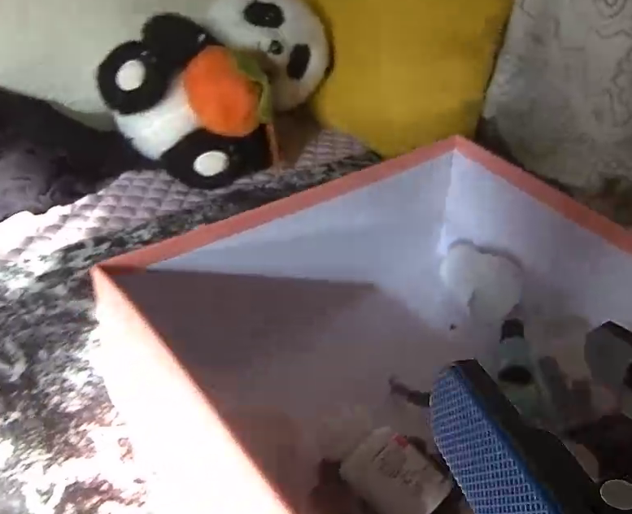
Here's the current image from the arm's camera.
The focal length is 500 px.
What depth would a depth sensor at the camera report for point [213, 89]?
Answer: Somewhere near 60.0 cm.
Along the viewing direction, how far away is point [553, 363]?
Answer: Somewhere near 42.7 cm.
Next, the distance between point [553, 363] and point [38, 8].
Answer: It's about 69.5 cm.
